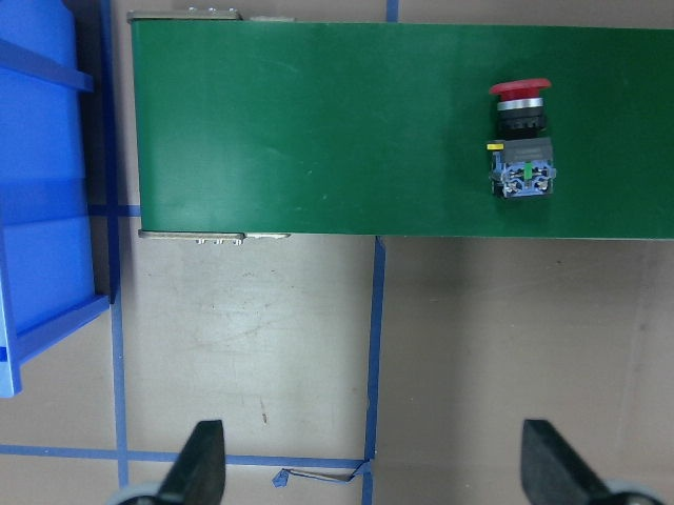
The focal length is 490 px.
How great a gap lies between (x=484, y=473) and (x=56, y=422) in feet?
1.375

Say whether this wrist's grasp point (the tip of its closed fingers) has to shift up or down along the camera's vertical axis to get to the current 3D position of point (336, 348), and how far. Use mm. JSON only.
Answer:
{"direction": "down", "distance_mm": 31}

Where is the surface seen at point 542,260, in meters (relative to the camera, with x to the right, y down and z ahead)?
(0.183, 0.005, 0.440)

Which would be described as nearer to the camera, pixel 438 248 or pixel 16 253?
pixel 16 253

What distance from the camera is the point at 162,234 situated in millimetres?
369

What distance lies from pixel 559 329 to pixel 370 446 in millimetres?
210

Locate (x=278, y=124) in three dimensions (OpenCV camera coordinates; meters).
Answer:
(-0.045, -0.095, 0.357)

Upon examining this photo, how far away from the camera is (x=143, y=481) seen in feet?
1.577

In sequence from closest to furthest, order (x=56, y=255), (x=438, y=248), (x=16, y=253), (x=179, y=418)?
(x=16, y=253), (x=56, y=255), (x=438, y=248), (x=179, y=418)

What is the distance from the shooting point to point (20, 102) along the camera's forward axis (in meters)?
0.333

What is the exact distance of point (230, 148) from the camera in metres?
0.359

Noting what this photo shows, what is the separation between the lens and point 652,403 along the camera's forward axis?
1.518ft

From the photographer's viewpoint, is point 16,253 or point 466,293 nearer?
point 16,253

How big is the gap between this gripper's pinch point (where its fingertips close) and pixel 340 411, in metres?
0.321

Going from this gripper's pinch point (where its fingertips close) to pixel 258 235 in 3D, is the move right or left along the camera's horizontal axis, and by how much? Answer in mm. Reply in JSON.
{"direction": "left", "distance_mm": 74}

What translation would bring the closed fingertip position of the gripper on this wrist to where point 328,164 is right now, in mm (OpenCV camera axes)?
(-21, -124, 201)

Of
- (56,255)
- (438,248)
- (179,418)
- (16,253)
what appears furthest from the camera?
(179,418)

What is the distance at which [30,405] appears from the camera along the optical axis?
468 millimetres

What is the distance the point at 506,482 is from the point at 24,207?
481 mm

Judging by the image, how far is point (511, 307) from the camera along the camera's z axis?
1.470 ft

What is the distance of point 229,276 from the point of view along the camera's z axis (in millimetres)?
445

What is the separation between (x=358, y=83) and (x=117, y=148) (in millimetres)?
223

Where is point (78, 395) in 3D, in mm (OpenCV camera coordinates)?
(-250, 135, 466)

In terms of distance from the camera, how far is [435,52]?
34.7 cm

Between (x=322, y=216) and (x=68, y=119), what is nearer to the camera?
(x=322, y=216)

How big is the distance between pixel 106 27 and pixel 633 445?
2.009ft

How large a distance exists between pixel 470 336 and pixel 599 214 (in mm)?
156
